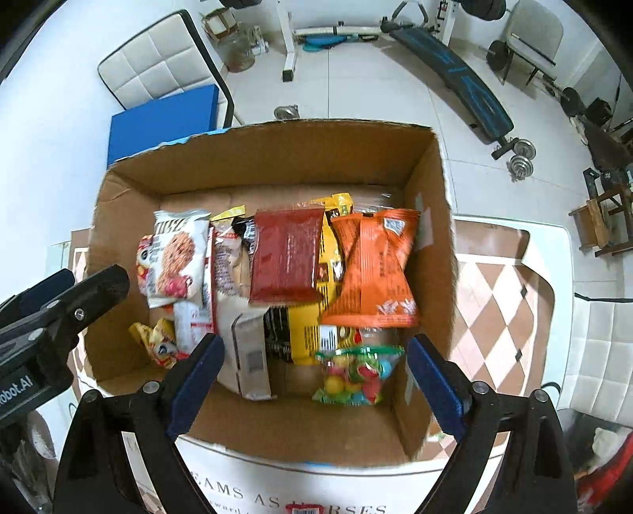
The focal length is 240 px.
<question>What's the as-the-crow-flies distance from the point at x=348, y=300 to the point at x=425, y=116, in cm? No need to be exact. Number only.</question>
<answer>130</answer>
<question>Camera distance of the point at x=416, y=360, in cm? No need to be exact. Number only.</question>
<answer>10</answer>
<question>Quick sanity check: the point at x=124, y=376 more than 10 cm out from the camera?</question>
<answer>Yes.</answer>
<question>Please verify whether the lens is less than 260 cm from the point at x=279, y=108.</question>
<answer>Yes.</answer>
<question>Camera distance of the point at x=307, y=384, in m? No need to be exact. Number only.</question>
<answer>0.25</answer>
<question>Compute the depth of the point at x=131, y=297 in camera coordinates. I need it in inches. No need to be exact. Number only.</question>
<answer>10</answer>
